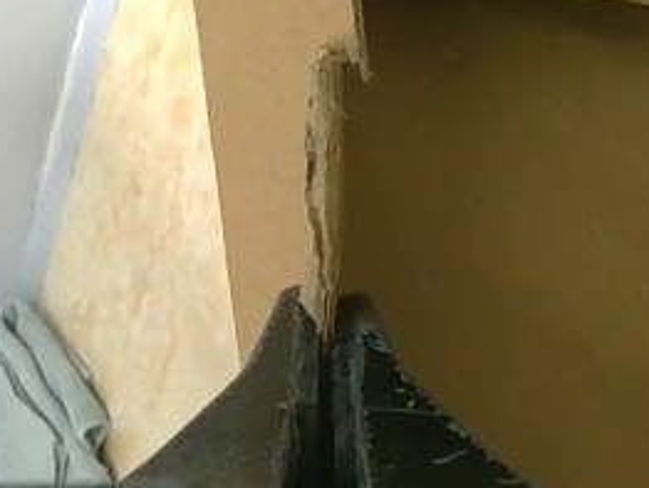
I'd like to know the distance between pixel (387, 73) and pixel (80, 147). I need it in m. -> about 0.520 m
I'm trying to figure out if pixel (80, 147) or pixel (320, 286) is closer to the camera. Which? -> pixel (320, 286)
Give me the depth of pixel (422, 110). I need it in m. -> about 0.203 m
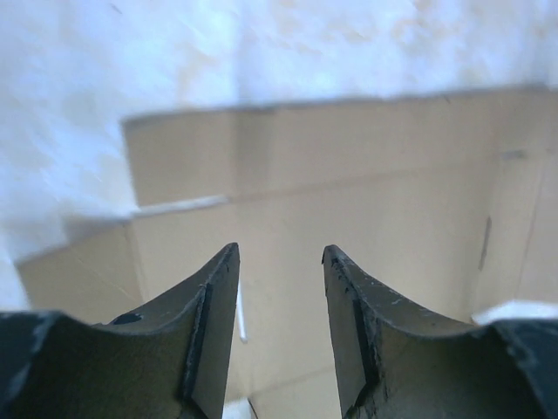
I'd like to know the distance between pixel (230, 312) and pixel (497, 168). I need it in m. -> about 0.302 m
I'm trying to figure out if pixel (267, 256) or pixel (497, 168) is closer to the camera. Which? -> pixel (267, 256)
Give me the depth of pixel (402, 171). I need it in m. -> about 0.278 m
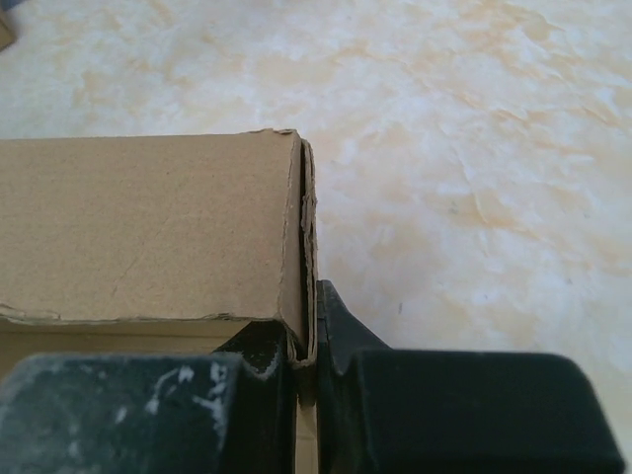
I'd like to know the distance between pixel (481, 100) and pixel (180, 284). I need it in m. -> about 0.313 m
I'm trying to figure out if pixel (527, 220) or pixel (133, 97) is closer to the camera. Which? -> pixel (527, 220)
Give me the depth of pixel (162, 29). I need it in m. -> about 0.417 m
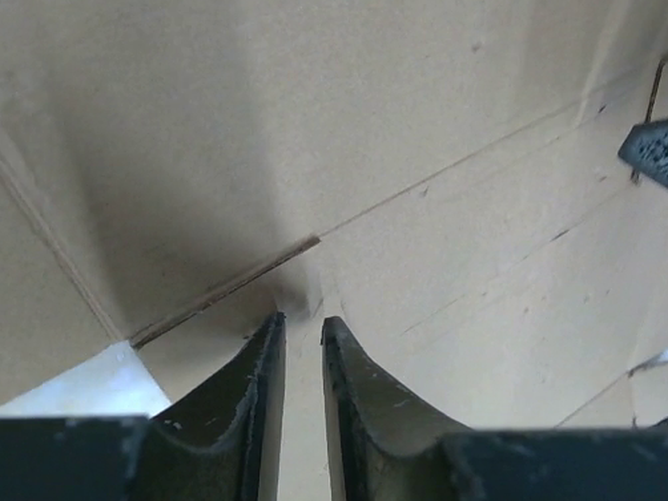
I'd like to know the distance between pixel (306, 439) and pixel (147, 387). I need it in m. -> about 0.072 m
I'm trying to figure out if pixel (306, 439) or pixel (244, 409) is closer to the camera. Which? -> pixel (244, 409)
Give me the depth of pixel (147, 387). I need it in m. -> about 0.136 m
